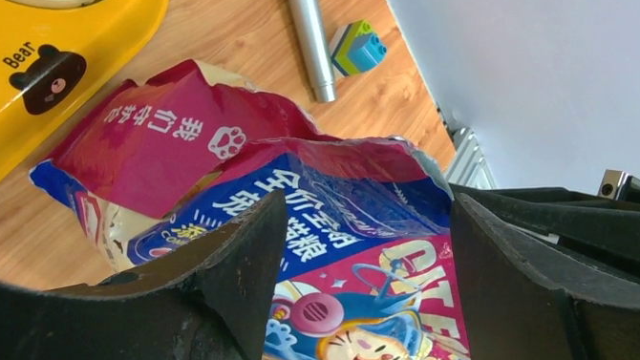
gripper to the yellow feeder: go left or go right? -> left
can u tell if the silver microphone is left or right of gripper -> left
In the approach direction, what's the distance between the fingertips and the silver microphone in meters? -> approx. 0.326 m
If the end effector travels 0.29 m straight along where it's pointed, does it stop short of the yellow feeder? Yes or no? -> no
